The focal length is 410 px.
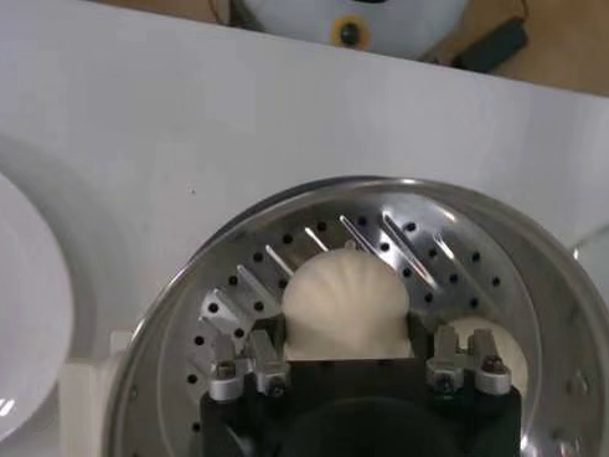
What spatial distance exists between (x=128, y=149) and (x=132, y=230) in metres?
0.08

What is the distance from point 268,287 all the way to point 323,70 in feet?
0.79

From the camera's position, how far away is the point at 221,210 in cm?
42.0

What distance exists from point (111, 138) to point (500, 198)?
0.41 metres

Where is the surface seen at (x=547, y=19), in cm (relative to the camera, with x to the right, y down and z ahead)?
(71.8, -61.8, 115.2)

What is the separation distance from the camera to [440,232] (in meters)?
0.28

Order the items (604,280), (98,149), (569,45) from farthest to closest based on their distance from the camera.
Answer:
(569,45)
(604,280)
(98,149)

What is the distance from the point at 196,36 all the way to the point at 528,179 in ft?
1.24

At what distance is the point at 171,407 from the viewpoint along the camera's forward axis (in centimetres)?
28.2

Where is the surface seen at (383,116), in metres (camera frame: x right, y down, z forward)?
(0.083, -0.116, 0.419)

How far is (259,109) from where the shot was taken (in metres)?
0.41

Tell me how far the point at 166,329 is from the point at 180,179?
190 mm

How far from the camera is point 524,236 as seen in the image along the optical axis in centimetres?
22.3

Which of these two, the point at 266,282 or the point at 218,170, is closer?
the point at 266,282

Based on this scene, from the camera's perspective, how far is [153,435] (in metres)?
0.27

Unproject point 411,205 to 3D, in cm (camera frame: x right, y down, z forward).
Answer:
(7.3, -1.6, 27.5)

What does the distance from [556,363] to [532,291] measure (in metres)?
0.05

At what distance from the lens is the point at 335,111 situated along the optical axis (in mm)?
416

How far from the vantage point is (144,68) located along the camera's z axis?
40.0cm

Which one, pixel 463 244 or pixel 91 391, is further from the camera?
pixel 463 244

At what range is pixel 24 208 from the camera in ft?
1.26

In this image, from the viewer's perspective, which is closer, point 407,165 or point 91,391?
point 91,391

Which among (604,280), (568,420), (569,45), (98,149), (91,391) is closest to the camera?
(91,391)
